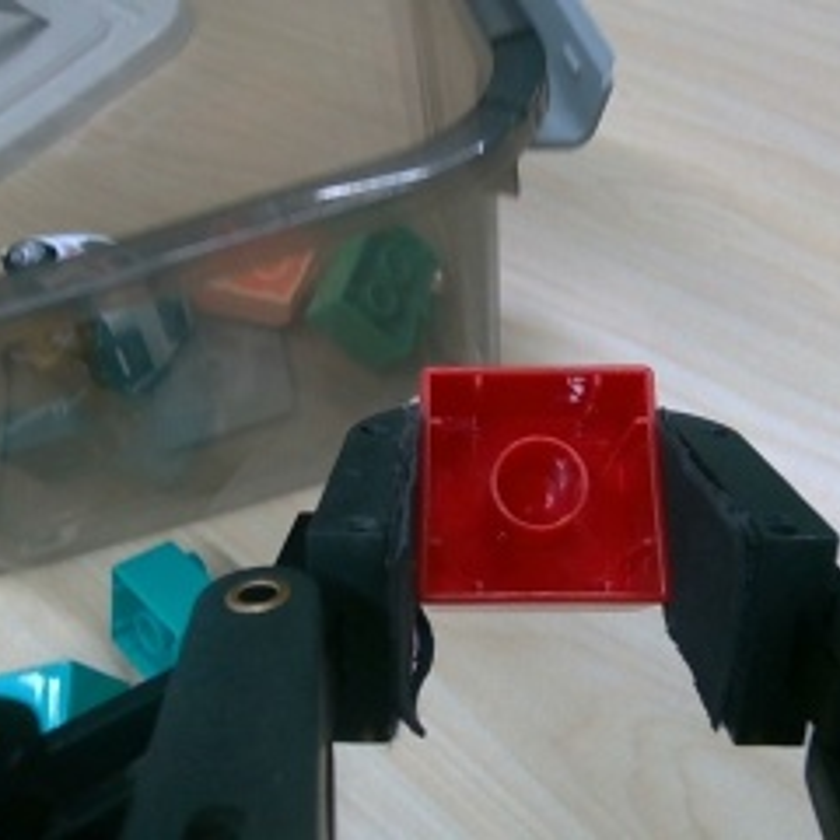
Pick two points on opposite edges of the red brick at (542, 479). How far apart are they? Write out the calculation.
True size ~ 3.1 cm
Edge pixels: (542, 369), (542, 600)
Size in the image = 600 - 369 = 231 px
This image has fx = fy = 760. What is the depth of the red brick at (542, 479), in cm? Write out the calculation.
Depth = focal length * true size / size in the image = 760 * 3.1 / 231 = 10.2 cm
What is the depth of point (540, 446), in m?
0.10
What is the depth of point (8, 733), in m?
0.06
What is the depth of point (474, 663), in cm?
22.0
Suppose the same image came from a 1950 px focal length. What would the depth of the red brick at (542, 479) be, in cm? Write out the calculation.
Depth = focal length * true size / size in the image = 1950 * 3.1 / 231 = 26.2 cm
